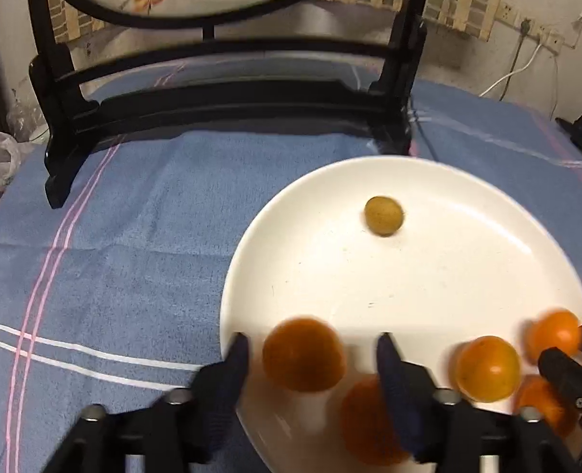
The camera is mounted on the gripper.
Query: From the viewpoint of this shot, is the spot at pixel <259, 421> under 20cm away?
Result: Yes.
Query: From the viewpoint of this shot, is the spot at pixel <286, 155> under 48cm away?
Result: Yes.
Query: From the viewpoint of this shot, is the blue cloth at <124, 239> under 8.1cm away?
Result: No.
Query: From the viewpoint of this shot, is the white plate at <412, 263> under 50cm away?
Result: Yes.
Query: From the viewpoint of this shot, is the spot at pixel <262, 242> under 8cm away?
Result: No.
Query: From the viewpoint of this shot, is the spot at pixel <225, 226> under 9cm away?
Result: No.
